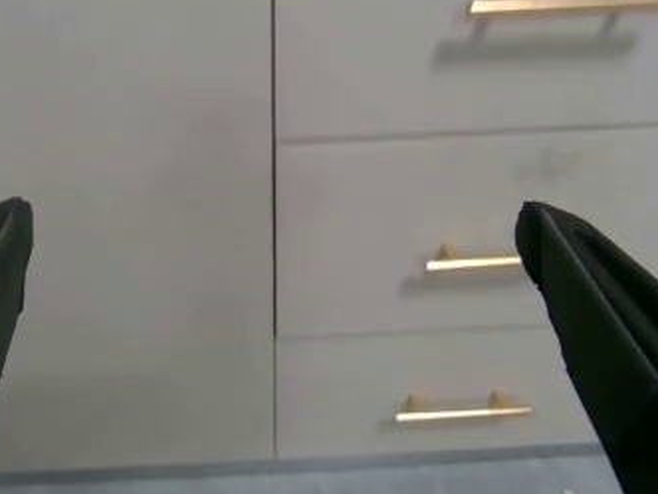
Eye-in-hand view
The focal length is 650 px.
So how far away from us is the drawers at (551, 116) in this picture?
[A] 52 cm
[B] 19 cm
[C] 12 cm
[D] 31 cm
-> A
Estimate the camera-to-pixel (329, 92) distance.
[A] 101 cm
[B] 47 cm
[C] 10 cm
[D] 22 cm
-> B
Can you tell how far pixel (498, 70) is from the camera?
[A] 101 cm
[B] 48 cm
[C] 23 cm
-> B
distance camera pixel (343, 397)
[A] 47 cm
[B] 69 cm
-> B
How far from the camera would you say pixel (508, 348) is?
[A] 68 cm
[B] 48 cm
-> A
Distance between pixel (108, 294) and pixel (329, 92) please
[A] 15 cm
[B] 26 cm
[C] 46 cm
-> B
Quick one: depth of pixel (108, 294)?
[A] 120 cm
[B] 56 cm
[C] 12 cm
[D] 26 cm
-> B
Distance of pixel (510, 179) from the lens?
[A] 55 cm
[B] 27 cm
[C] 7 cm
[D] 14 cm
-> A
